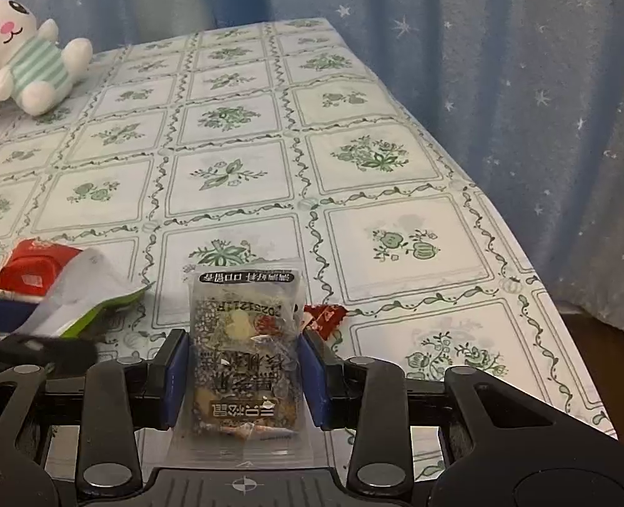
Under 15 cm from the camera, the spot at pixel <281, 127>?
no

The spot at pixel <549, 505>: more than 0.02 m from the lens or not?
yes

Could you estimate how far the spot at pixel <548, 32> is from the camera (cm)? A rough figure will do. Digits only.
56

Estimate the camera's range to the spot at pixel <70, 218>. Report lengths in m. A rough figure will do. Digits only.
0.29

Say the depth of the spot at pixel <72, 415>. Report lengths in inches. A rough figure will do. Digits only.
3

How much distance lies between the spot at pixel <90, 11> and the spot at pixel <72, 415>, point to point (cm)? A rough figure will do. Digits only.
75

